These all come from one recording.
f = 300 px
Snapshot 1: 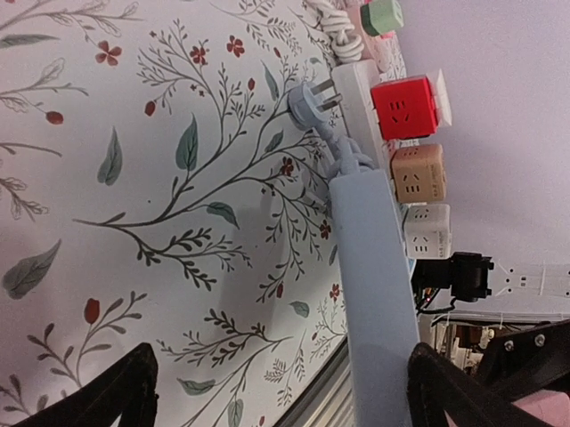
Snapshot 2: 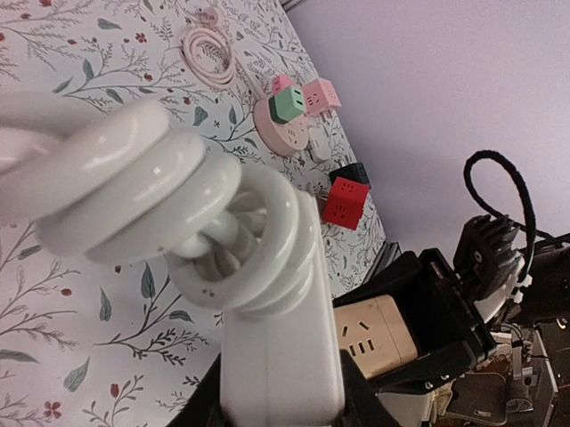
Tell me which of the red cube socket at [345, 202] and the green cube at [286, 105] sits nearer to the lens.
the green cube
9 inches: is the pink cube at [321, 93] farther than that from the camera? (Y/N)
Y
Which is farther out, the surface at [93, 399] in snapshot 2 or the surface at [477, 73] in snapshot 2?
the surface at [477, 73] in snapshot 2
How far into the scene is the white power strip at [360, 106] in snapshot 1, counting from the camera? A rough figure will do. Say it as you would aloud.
eleven inches
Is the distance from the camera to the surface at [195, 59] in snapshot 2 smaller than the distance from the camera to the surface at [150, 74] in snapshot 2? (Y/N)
N
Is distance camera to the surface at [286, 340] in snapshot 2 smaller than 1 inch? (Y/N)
N
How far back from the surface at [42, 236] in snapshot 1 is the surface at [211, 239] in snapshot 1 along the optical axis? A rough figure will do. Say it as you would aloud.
three inches
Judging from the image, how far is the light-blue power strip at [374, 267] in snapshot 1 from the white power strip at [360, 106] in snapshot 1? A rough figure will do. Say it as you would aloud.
nine inches
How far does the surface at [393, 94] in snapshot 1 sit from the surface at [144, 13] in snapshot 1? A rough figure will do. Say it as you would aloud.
ten inches
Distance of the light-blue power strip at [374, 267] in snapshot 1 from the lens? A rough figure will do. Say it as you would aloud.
five inches
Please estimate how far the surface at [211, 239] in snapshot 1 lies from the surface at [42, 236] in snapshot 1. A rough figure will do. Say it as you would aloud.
four inches
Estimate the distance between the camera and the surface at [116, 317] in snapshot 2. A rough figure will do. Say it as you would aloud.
eight inches
